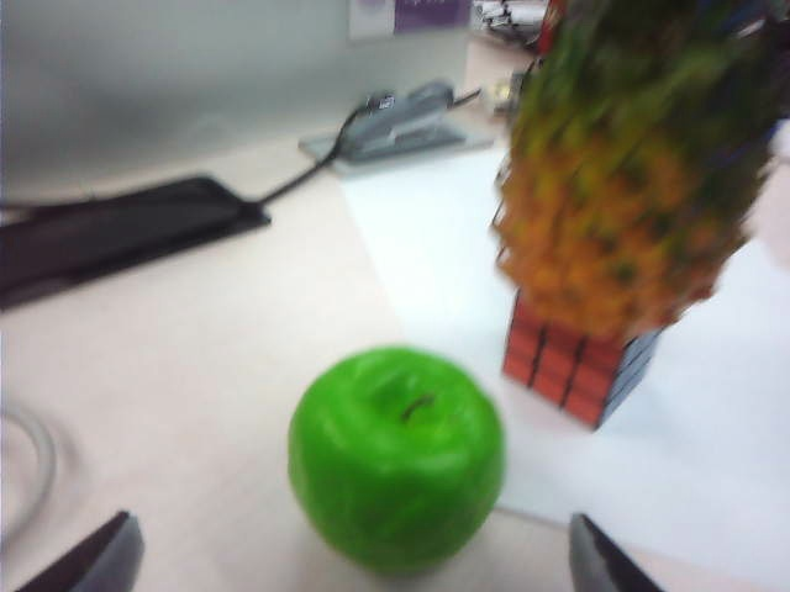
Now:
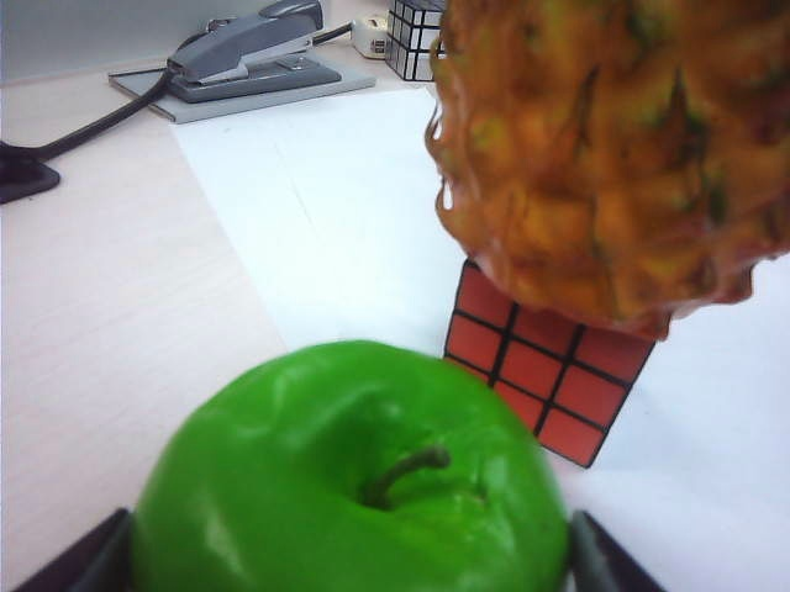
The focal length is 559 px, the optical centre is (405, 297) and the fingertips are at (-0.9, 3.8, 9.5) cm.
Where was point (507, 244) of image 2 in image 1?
[530, 286]
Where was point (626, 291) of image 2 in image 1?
[593, 315]
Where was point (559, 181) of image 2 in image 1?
[551, 256]
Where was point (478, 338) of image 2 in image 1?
[526, 339]
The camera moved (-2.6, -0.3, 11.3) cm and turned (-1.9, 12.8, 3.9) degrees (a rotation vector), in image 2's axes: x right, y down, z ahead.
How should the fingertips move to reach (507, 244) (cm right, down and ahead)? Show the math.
Match in image 1: (530, 286)
Lens distortion: small
Corrected for the turn = (530, 286) rotated by (1.9, -12.8, -3.9) degrees = (402, 264)
Disparity in x = 402 − 507 = -105 px
Pixels from centre = 402 − 405 = -3 px
Depth = (focal length × move right − pixels from centre × move ahead) ÷ disparity = (559 × (-2.6) − (-3) × 11.3) ÷ (-105) = (-1453.4 − (-33.9)) ÷ (-105) = -1419.5 ÷ (-105) = 13.5 cm
Right of the camera = (x − centre x) × depth ÷ focal length = (507 − 405) × 13.5 ÷ 559 = 2.5 cm
Down from the camera = (y − centre y) × depth ÷ focal length = (244 − 297) × 13.5 ÷ 559 = -1.3 cm
From the fingertips = (right, down, depth) − fingertips = (2.5, -1.3, 13.5) − (-0.9, 3.8, 9.5) = (3.4, -5.1, 4.0) cm
If I closed now, would that point be between the fingertips? no
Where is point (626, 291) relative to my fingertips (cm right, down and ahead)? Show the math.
Match in image 1: (593, 315)
Lens distortion: small
Corrected for the turn = (593, 315) rotated by (1.9, -12.8, -3.9) degrees = (462, 288)
Disparity in x = 462 − 626 = -164 px
Pixels from centre = 462 − 405 = 57 px
Depth = (focal length × move right − pixels from centre × move ahead) ÷ disparity = (559 × (-2.6) − 57 × 11.3) ÷ (-164) = (-1453.4 − 644.1) ÷ (-164) = -2097.5 ÷ (-164) = 12.8 cm
Right of the camera = (x − centre x) × depth ÷ focal length = (626 − 405) × 12.8 ÷ 559 = 5.1 cm
Down from the camera = (y − centre y) × depth ÷ focal length = (291 − 297) × 12.8 ÷ 559 = -0.1 cm
From the fingertips = (right, down, depth) − fingertips = (5.1, -0.1, 12.8) − (-0.9, 3.8, 9.5) = (6.0, -3.9, 3.3) cm
If I closed now, would that point be between the fingertips? no
